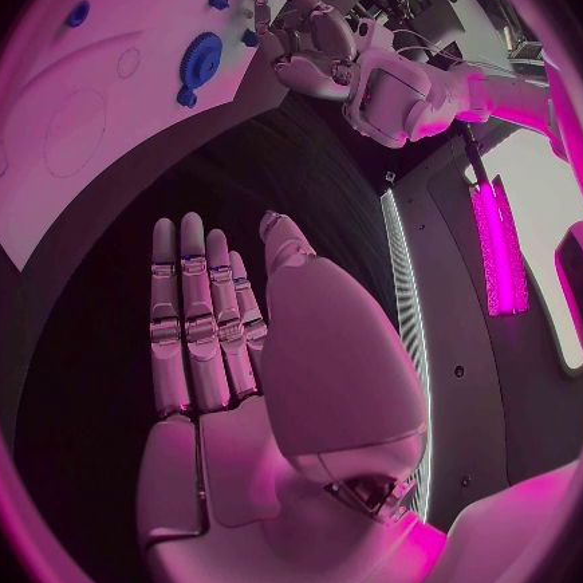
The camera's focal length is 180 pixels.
Input: What depth does the camera see the spot at pixel [263, 122] at? Reply in plain English.
Output: The distance from the camera to the spot at pixel [263, 122] is 3.3 feet.
Input: What depth does the camera see the spot at pixel [418, 174] at? Reply in plain English.
Output: The distance from the camera to the spot at pixel [418, 174] is 6.6 feet.
Input: What depth does the camera see the spot at pixel [437, 248] at? Reply in plain English.
Output: The distance from the camera to the spot at pixel [437, 248] is 4.6 feet.
Input: What depth does the camera see the spot at pixel [394, 231] at? Reply in plain English.
Output: The distance from the camera to the spot at pixel [394, 231] is 6.6 feet.
